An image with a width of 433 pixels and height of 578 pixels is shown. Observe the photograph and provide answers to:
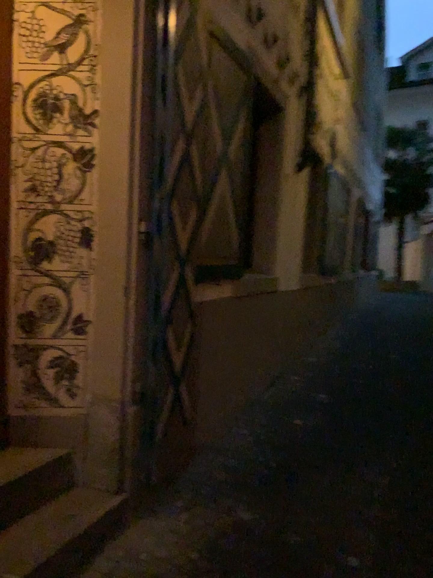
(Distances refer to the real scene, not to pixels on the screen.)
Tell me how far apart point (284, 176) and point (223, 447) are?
8.30 feet

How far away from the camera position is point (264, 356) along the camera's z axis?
424cm

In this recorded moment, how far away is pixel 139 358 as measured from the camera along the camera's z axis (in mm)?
2264

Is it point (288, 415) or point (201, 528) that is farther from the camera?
point (288, 415)

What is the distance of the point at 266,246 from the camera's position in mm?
4504

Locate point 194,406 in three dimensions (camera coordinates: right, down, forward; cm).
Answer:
(-12, 71, 276)

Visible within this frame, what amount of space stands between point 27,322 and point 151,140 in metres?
1.03

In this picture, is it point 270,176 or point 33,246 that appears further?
point 270,176

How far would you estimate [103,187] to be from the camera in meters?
2.17

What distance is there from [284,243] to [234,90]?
6.08ft

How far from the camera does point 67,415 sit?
2273 mm

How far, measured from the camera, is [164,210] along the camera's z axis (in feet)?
7.32

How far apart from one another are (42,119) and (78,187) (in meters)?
0.35

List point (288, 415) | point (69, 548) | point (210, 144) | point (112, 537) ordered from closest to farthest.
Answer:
point (69, 548) < point (112, 537) < point (210, 144) < point (288, 415)

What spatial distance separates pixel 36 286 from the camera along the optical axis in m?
2.23

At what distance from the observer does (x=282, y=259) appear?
463 centimetres

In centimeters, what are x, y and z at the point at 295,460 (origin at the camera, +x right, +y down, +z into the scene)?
(50, 112, 300)

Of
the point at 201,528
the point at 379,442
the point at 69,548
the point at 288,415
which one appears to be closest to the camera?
the point at 69,548

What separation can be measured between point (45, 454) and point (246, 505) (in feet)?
3.43

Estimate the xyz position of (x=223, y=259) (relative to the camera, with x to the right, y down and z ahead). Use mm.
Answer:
(51, -152, 3166)

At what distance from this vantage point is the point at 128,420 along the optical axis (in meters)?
2.26

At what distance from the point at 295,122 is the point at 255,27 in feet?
3.82
